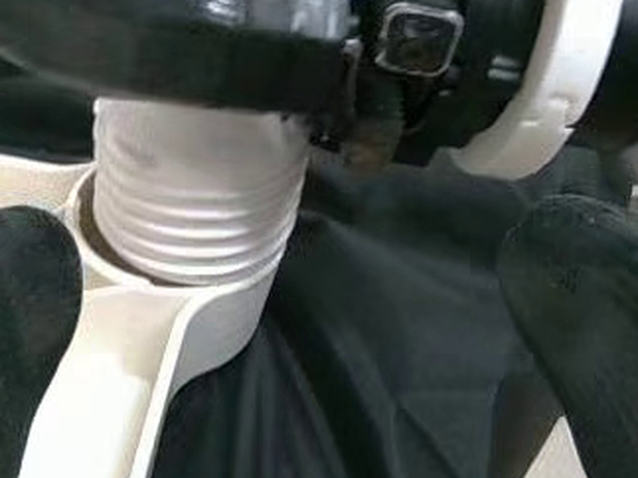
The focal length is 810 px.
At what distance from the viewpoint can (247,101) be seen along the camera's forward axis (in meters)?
0.12

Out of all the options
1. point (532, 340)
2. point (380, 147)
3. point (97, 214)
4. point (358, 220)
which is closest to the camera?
point (532, 340)

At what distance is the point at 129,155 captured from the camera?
16.3 cm

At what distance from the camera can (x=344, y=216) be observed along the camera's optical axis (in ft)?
0.80

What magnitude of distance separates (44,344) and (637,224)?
6.2 centimetres

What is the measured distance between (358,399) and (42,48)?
116 millimetres

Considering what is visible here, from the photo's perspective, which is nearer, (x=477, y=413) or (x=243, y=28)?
(x=243, y=28)

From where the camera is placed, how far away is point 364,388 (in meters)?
0.20

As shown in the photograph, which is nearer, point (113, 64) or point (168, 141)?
point (113, 64)

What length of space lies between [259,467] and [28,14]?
0.363 feet

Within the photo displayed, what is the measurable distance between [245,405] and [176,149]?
0.220 feet

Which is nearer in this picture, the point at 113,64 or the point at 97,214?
the point at 113,64

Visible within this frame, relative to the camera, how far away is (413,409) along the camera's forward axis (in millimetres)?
199

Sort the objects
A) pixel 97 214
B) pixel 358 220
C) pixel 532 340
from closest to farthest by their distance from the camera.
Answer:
1. pixel 532 340
2. pixel 97 214
3. pixel 358 220

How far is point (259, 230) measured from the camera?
0.586 feet

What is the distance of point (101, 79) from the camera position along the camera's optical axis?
119 mm

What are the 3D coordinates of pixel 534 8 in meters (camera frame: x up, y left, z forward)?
(0.038, -0.035, 0.135)

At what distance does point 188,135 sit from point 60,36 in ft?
0.13

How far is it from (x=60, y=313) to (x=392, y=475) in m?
0.11

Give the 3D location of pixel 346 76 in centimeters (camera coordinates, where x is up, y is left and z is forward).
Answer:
(2.6, -0.4, 12.8)

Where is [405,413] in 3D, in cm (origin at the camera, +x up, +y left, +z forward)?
(-4.1, -2.0, 19.7)

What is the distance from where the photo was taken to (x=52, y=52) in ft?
0.39

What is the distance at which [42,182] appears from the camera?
0.611 ft
